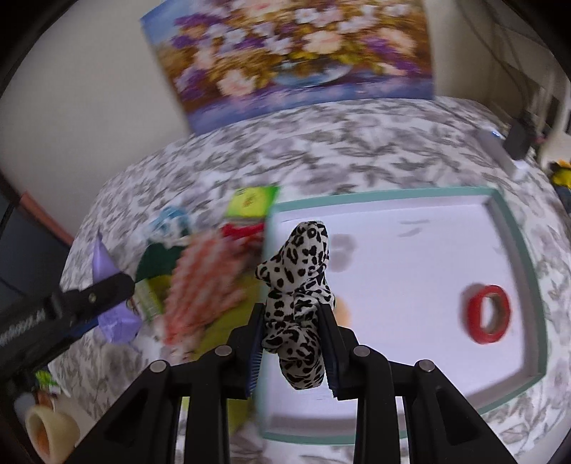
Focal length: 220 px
which nearer the lime-green box at [253, 202] or the leopard-print scrunchie at [298, 286] = the leopard-print scrunchie
nearer the camera, the floral cover at [357, 150] or the surface at [182, 220] = the surface at [182, 220]
nearest pick (the surface at [314, 81], the surface at [269, 387]) = the surface at [269, 387]
the surface at [396, 287] or the surface at [255, 359] nearer camera = the surface at [255, 359]
depth of the surface at [296, 135] = 0.353 m
the surface at [414, 164] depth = 0.259 m
the floral cover at [357, 150] → the surface at [255, 359] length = 0.316 m
